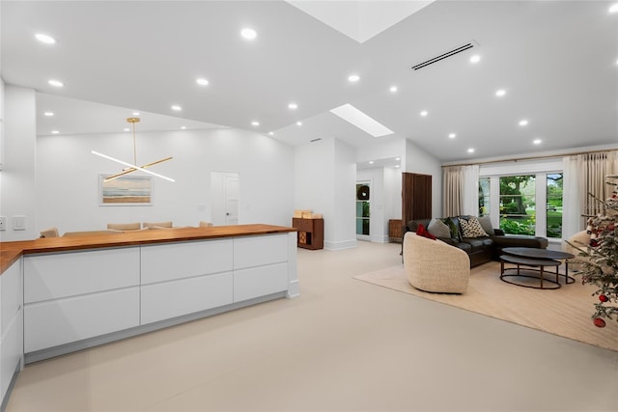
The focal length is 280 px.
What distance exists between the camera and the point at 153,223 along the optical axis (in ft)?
20.1

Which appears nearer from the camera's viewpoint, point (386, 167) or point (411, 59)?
point (411, 59)

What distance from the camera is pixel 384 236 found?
874 cm

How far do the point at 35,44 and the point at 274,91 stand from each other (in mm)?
2163

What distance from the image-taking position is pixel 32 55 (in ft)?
8.16

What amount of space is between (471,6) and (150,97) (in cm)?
350

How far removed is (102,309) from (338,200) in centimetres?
564

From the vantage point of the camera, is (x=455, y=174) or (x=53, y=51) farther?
(x=455, y=174)

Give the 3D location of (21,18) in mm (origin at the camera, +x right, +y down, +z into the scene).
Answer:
(-2081, -1357, 2031)

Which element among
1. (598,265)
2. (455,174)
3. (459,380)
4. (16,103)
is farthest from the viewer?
(455,174)

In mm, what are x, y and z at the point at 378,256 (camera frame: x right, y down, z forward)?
(1609, 1170, 6535)

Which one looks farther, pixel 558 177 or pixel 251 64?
pixel 558 177

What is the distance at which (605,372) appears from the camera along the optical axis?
2041 millimetres

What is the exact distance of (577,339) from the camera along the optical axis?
2.54 m

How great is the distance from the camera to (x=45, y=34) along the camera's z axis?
7.24 ft

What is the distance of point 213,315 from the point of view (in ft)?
10.1

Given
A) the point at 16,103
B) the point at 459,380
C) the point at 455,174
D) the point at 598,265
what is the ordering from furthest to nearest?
1. the point at 455,174
2. the point at 16,103
3. the point at 598,265
4. the point at 459,380

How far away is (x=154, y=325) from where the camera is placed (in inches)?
107

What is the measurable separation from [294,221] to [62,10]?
6.40 m

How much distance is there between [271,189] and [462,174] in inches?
206

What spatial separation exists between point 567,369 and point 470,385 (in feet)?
2.77

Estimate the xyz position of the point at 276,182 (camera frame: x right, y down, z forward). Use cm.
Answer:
(-93, -66, 804)

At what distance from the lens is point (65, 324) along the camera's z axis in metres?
2.22
